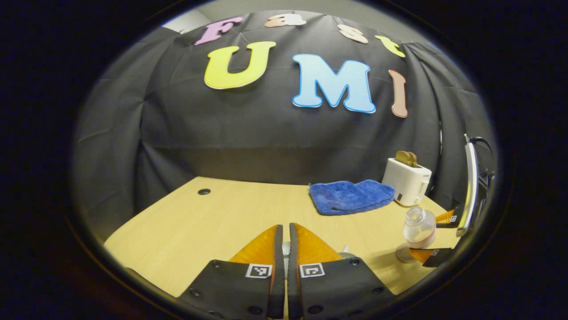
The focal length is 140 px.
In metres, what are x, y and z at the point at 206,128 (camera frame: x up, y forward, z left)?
(0.198, 0.574, 0.358)

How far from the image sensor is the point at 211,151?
0.617 m

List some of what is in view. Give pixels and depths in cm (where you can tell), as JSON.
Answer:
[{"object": "table", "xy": [186, 222], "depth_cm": 33.1}, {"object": "blue cloth", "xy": [350, 196], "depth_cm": 49.5}, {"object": "teapot lid", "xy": [287, 250]}]

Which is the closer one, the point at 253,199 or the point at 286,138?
the point at 253,199

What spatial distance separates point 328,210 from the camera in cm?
42.4

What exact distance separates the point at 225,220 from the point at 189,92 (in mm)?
684

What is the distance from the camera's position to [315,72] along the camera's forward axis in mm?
488

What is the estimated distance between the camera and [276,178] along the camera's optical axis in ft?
2.129

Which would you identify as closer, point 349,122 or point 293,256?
point 293,256

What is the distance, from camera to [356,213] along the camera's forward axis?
1.374ft

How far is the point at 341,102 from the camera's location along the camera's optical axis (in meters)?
0.525

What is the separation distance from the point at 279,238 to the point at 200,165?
2.286 ft

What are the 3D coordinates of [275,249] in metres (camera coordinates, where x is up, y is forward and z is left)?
(-0.073, 0.092, 0.006)

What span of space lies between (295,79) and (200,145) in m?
0.557

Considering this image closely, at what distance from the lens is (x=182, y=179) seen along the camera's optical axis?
0.693 meters

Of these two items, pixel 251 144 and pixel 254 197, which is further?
pixel 251 144

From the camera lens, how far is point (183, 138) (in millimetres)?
590

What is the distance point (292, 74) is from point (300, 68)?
54 mm
